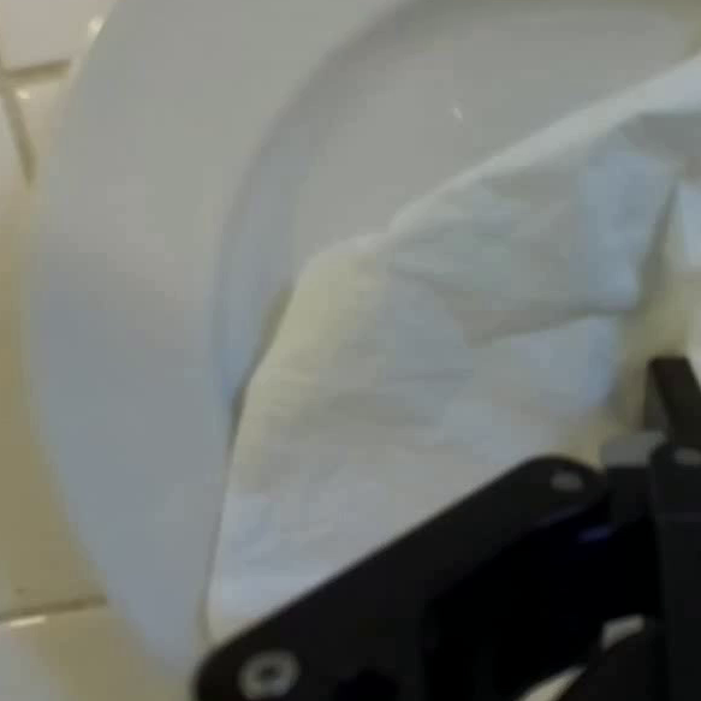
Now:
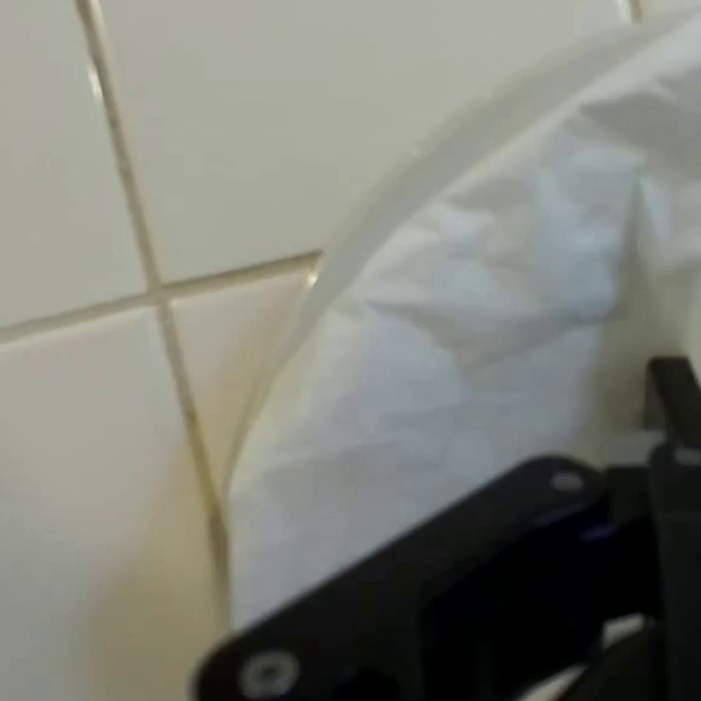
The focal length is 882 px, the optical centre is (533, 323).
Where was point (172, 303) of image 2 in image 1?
[18, 93]
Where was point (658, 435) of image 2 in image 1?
on the gripper
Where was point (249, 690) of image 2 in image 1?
on the gripper
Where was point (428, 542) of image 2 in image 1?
on the gripper
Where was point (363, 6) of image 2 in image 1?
out of view
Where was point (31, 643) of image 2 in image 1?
out of view
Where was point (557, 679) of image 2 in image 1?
on the gripper
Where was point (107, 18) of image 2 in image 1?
out of view
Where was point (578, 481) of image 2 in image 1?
on the gripper
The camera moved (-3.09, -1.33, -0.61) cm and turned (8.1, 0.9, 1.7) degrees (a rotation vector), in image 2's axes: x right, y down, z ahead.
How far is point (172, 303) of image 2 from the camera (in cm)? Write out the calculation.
Same point in image 1: (18, 93)
Lens distortion: small
Without the rotation = (18, 93) rotated by (-8.1, -0.9, -1.7) degrees = (8, 236)
Disparity in x = 8 - 172 = -164 px
Pixels from centre = 8 - 533 = -525 px
Depth = (focal length * move right - pixels from centre * move ahead) / disparity = (882 * (-3.09) - (-525) * (-0.61)) / (-164) = (-2725.38 - 320.25) / (-164) = -3045.63 / (-164) = 18.6 cm
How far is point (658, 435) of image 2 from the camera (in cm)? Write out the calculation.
Same point in image 1: it moves with the camera, so can't triangulate
Depth ≈ 14.8 cm
